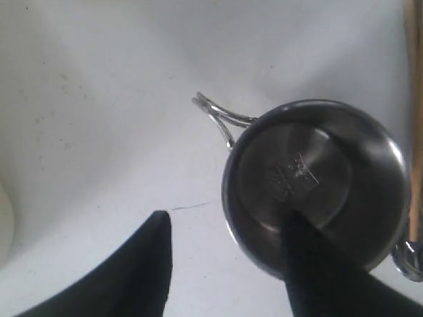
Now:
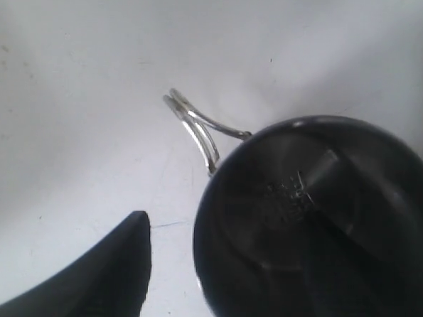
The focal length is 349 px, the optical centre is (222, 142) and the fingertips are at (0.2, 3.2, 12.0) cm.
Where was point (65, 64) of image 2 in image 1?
[110, 83]
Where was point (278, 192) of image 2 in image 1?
[285, 172]
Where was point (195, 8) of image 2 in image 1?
[210, 27]
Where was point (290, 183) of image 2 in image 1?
[295, 164]
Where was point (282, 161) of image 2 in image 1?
[286, 147]
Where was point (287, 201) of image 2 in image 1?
[293, 178]
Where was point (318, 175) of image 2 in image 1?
[316, 154]
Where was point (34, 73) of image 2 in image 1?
[87, 93]
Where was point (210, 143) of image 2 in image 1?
[229, 130]
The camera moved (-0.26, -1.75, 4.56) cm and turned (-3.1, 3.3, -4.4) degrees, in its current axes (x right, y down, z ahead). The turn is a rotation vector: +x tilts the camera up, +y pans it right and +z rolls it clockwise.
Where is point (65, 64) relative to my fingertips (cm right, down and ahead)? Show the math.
In image 1: (110, 83)
Lens distortion: small
With the camera's turn undone = (110, 83) rotated by (3.1, -3.3, 4.4) degrees = (92, 52)
Shift in x = 92 − 65 = 27 px
Pixels from centre = 92 − 222 = -130 px
Depth = (focal length × move right − pixels from centre × move ahead) ÷ shift = (349 × (-0.26) − (-130) × 4.56) ÷ 27 = (-90.74 − (-592.8)) ÷ 27 = 502.06 ÷ 27 = 18.6 cm
Right of the camera = (x − centre x) × depth ÷ focal length = (65 − 222) × 18.6 ÷ 349 = -8.4 cm
Down from the camera = (y − centre y) × depth ÷ focal length = (64 − 142) × 18.6 ÷ 349 = -4.2 cm
From the fingertips = (right, down, depth) − fingertips = (-8.4, -4.2, 18.6) − (0.2, 3.2, 12.0) = (-8.6, -7.4, 6.6) cm
Between the fingers? no
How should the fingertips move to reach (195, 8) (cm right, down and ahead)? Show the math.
In image 1: (210, 27)
Lens distortion: small
With the camera's turn undone = (210, 27) rotated by (3.1, -3.3, 4.4) degrees = (199, 4)
Shift in x = 199 − 195 = 4 px, too small to triangulate
Depth by eye ≈ 19.4 cm
Right of the camera = (x − centre x) × depth ÷ focal length = (195 − 222) × 19.4 ÷ 349 = -1.5 cm
Down from the camera = (y − centre y) × depth ÷ focal length = (8 − 142) × 19.4 ÷ 349 = -7.4 cm
From the fingertips = (right, down, depth) − fingertips = (-1.5, -7.4, 19.4) − (0.2, 3.2, 12.0) = (-1.7, -10.6, 7.4) cm
Between the fingers? no
